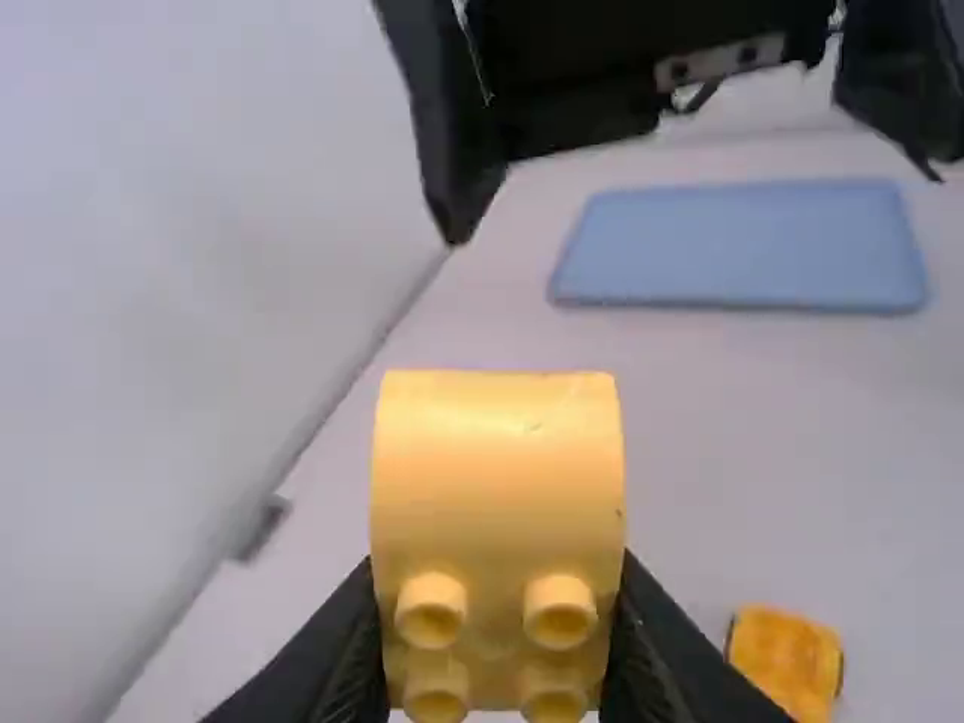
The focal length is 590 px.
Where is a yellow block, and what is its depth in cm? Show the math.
Pixel: (500, 511)
Edge pixels: (371, 546), (622, 546)
Size in pixels = 622 − 371 = 251 px
Real size ≈ 3.1 cm
Depth = focal length × real size ÷ size in pixels = 590 × 3.1 ÷ 251 = 7.3 cm
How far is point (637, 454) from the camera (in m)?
0.488
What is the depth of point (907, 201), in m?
0.668
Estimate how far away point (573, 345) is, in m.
0.610
